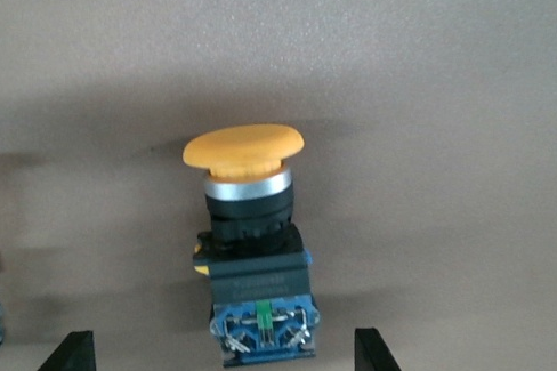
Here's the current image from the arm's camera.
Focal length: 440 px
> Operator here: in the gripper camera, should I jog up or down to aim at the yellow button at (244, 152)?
up
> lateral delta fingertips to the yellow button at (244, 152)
right by 0.8 cm
